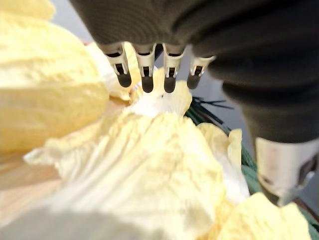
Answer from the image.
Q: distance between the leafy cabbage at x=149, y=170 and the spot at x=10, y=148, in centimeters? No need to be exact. about 9 cm
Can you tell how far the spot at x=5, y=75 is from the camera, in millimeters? about 73 mm
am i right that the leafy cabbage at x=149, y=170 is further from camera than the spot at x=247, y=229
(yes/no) no
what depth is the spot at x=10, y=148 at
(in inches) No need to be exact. about 4 in
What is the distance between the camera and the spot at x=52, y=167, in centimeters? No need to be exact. about 8 cm
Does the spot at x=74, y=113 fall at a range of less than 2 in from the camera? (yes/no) no
